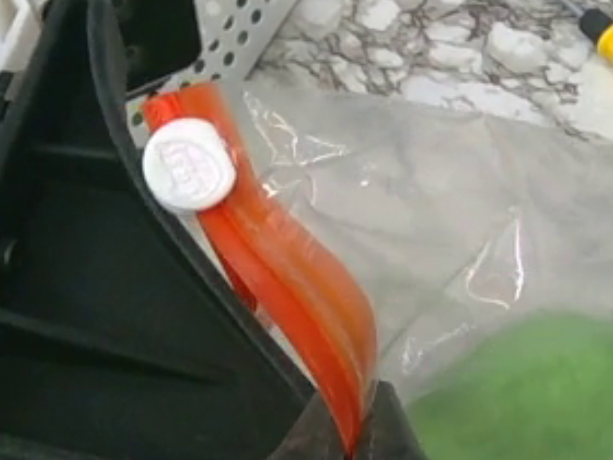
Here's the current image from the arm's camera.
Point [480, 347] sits 37 cm from the camera.
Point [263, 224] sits 12 cm from the camera.
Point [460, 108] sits 45 cm from the camera.
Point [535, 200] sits 40 cm from the camera.
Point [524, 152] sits 41 cm from the camera.
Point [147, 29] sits 25 cm from the camera.
